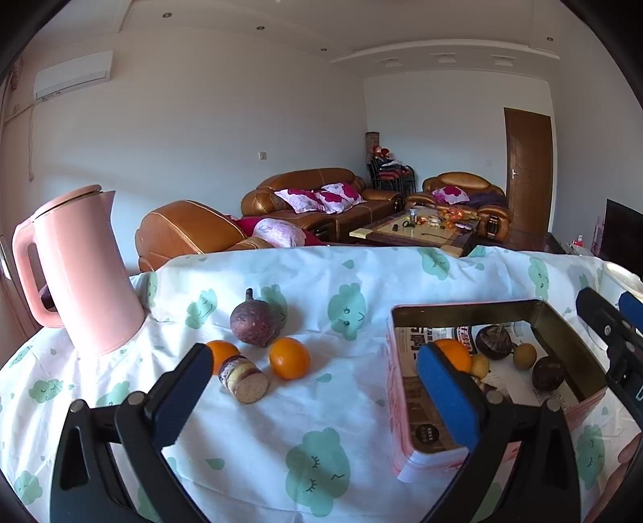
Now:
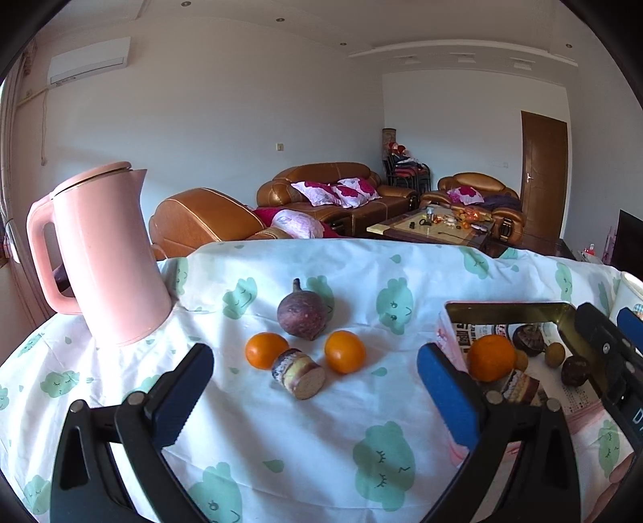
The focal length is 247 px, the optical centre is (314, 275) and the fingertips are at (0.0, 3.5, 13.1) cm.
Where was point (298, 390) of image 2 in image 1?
[239, 394]
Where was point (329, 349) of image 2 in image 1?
[272, 356]
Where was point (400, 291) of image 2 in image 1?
[353, 297]
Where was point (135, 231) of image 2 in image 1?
[108, 250]
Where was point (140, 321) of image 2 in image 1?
[116, 333]
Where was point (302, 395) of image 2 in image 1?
[244, 399]
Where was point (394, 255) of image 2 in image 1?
[347, 260]
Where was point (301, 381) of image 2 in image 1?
[241, 386]
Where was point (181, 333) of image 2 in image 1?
[149, 343]
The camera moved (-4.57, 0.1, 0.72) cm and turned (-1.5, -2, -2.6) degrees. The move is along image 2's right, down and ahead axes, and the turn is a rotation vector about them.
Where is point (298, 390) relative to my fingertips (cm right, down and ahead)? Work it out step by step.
Same point in image 1: (239, 394)
Lens distortion: too large to triangulate
Depth ≈ 17.2 cm
Right of the camera ≈ -1.2 cm
Down from the camera ≈ 8.7 cm
From the fingertips = (right, down, depth) − fingertips = (-1.2, 8.7, 17.2) − (0.0, 3.5, 13.1) = (-1.2, 5.2, 4.1) cm
Is that point where the fingertips would close? no
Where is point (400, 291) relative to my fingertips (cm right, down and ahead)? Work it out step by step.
Same point in image 1: (353, 297)
Lens distortion: too large to triangulate
Depth ≈ 27.1 cm
Right of the camera ≈ 9.9 cm
Down from the camera ≈ 1.9 cm
From the fingertips = (right, down, depth) − fingertips = (9.9, 1.9, 27.1) − (0.0, 3.5, 13.1) = (9.9, -1.6, 14.0) cm
Is that point where the fingertips would close? no
